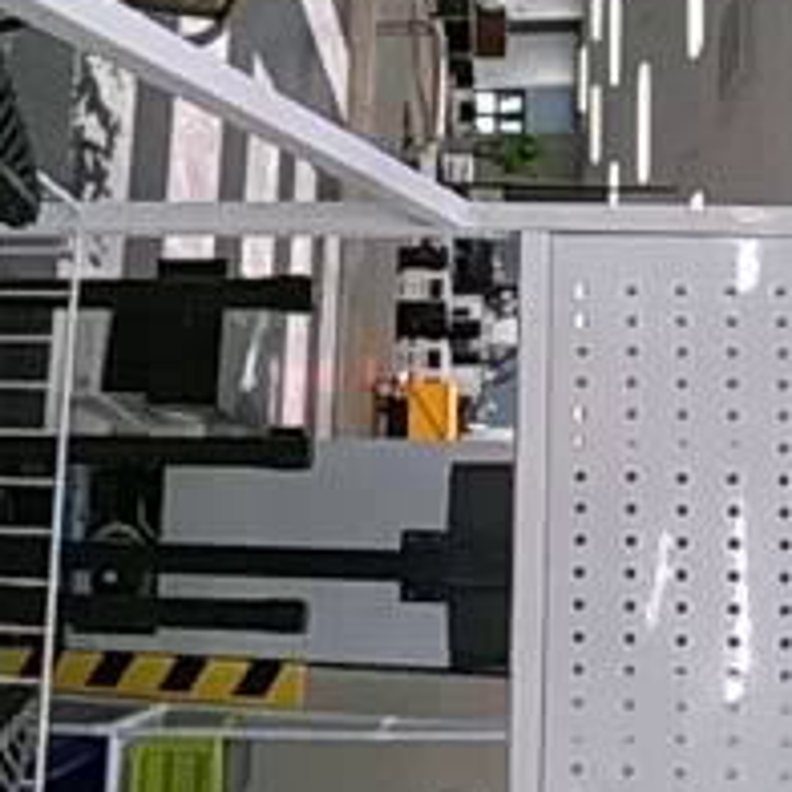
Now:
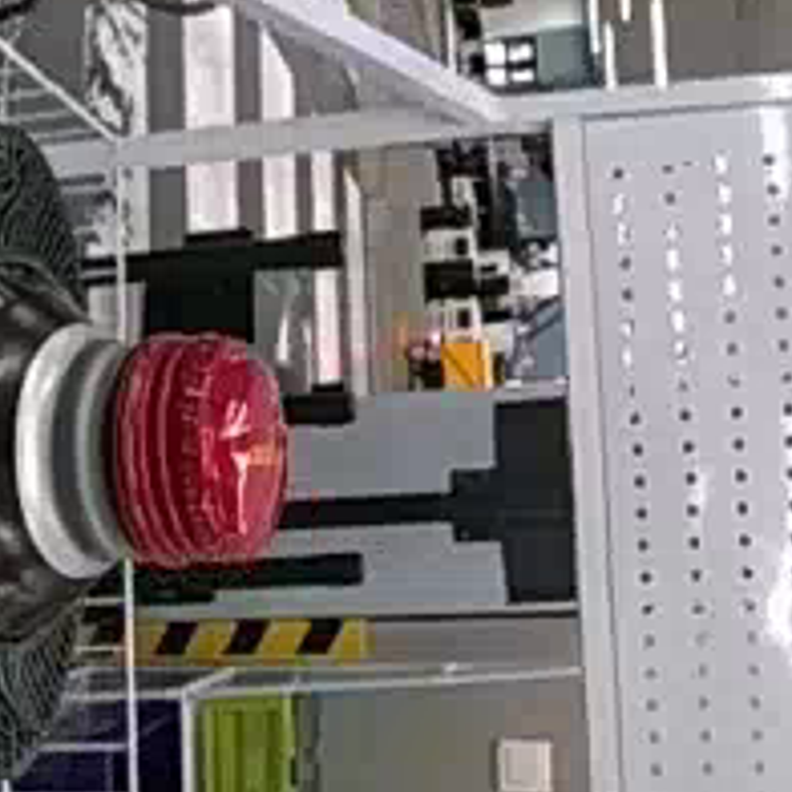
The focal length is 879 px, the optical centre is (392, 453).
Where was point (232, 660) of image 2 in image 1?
[165, 697]
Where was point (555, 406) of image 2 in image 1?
[508, 474]
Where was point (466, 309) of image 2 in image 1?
[437, 350]
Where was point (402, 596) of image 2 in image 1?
[344, 647]
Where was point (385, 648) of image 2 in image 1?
[323, 697]
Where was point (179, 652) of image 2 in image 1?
[112, 684]
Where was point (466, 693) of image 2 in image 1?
[400, 749]
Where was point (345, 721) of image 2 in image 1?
[277, 770]
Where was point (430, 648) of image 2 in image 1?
[368, 700]
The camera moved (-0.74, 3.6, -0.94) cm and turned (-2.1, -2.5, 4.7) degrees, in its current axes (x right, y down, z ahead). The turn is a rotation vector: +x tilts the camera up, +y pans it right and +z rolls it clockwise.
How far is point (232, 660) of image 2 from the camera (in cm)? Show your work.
Match in image 1: (165, 697)
Lens distortion: small
Corrected for the turn = (165, 697) rotated by (2.1, 2.5, -4.7) degrees = (226, 676)
Shift in y = 676 - 660 = 16 px
Pixels from centre = 676 - 453 = 223 px
Depth = (focal length * move down - pixels from centre * move ahead) / shift = (879 * 3.6 - 223 * (-0.94)) / 16 = (3164.4 - (-209.62)) / 16 = 3374.02 / 16 = 210.9 cm
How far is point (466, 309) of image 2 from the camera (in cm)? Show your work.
Match in image 1: (437, 350)
Lens distortion: small
Corrected for the turn = (437, 350) rotated by (2.1, 2.5, -4.7) degrees = (466, 312)
Shift in y = 312 - 309 = 3 px, too small to triangulate
Depth by eye ~ 894.2 cm
